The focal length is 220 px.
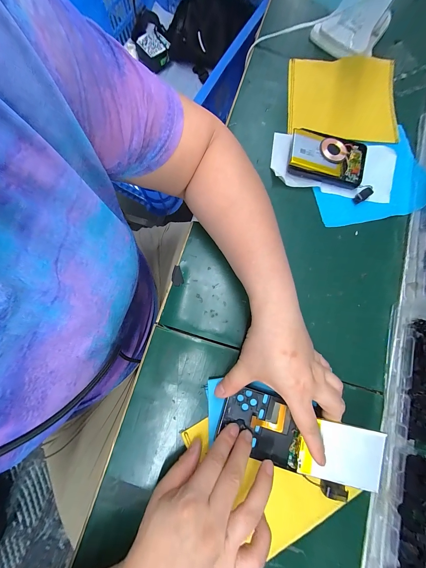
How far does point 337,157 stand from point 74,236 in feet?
1.193

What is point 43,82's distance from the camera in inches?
5.19

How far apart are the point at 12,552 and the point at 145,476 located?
0.571m

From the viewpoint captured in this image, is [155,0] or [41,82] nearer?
[41,82]

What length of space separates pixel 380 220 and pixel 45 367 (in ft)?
1.476

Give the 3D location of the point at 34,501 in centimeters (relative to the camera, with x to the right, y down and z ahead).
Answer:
(-41.4, 50.6, 52.1)

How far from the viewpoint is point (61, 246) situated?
0.185 metres

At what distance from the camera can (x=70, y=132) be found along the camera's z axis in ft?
0.514

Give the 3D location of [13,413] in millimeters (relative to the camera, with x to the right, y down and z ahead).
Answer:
(-162, 105, 182)

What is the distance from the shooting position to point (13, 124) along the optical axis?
132 mm

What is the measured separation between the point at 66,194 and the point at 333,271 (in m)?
0.316

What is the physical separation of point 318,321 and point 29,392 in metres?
0.318

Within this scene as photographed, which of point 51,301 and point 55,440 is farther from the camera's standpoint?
point 55,440

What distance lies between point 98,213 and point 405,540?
45.5 centimetres

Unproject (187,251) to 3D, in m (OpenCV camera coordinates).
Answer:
(-0.035, -0.045, 0.314)

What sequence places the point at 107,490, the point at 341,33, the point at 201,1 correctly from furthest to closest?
the point at 201,1 > the point at 341,33 > the point at 107,490

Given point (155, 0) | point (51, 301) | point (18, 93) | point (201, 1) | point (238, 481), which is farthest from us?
point (155, 0)

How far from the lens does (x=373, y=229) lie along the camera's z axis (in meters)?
0.328

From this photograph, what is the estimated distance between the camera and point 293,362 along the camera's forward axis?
212 mm

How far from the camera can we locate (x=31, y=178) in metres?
0.148

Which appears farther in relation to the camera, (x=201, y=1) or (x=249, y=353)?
(x=201, y=1)

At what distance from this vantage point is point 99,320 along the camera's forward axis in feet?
0.773

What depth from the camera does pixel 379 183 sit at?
0.324 m
